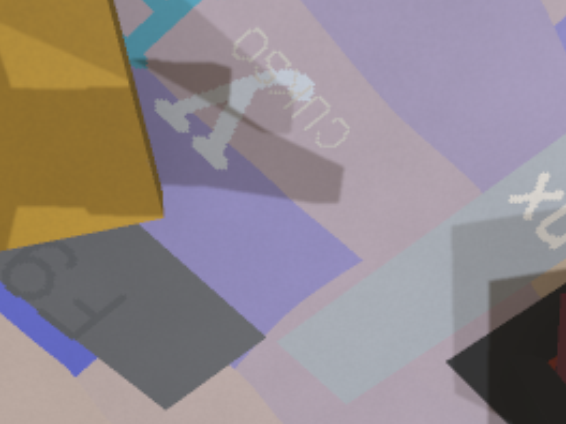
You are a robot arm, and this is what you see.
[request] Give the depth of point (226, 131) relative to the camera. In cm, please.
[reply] 13.9
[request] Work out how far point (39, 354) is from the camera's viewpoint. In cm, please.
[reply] 15.6
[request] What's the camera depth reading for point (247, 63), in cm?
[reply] 13.4
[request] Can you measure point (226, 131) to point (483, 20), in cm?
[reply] 4.1
